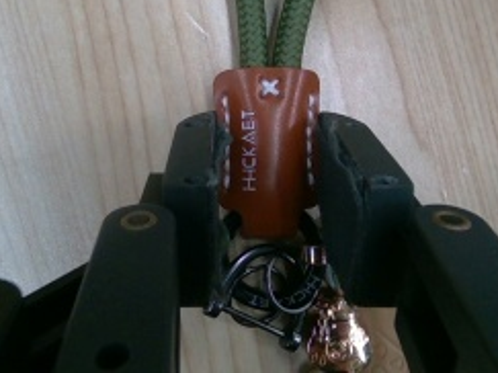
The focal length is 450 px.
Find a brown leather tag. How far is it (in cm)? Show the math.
Position in the image: (265, 95)
Edge pixels: (266, 68), (266, 238)
Size in the image = 238 - 68 = 170 px
Real size ≈ 3.4 cm
Distance from the camera = focal length * real size / size in the image = 450 * 3.4 / 170 = 9.0 cm
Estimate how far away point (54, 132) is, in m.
0.110
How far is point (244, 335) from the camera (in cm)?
10.6
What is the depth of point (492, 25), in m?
0.116
